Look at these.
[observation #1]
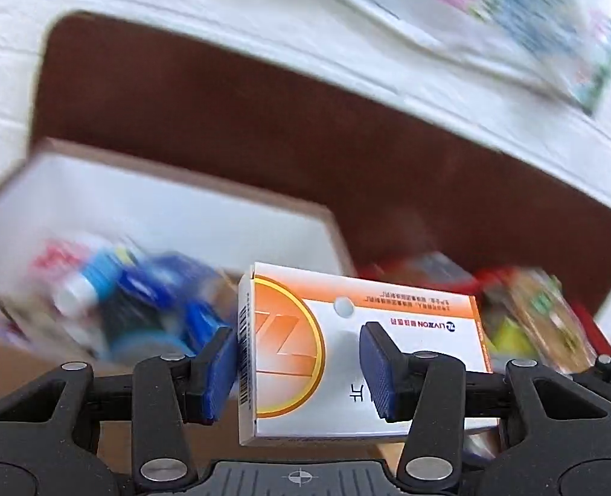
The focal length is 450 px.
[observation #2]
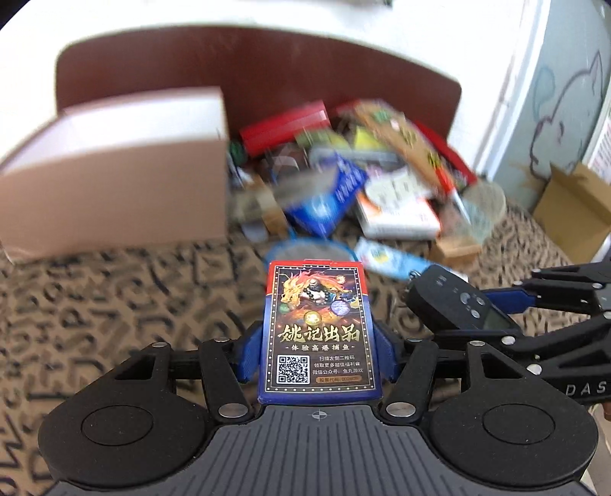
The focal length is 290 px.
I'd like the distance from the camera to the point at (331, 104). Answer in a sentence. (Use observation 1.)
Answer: The estimated depth of the point at (331, 104) from the camera is 43.2 cm.
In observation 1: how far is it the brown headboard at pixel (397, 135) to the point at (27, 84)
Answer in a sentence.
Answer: The direct distance between the brown headboard at pixel (397, 135) and the point at (27, 84) works out to 39.8 cm.
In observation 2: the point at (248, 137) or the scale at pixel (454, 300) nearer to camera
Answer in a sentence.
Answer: Comparing the point at (248, 137) with the scale at pixel (454, 300), the nearer to the camera is the scale at pixel (454, 300).
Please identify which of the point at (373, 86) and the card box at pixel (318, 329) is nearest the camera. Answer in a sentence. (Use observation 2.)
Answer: Measured from the camera, the closer of the point at (373, 86) and the card box at pixel (318, 329) is the card box at pixel (318, 329).
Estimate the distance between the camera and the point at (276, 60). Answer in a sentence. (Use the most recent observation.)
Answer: Relative to the camera, the point at (276, 60) sits at a depth of 40.4 cm.
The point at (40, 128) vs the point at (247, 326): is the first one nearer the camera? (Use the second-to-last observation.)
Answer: No
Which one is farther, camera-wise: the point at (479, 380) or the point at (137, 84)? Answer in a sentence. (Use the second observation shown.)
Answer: Comparing how far the point at (479, 380) and the point at (137, 84) are from the camera, the farther is the point at (137, 84).
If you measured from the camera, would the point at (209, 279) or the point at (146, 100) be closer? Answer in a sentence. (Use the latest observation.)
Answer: In the comparison between the point at (209, 279) and the point at (146, 100), the closer to the camera is the point at (209, 279).
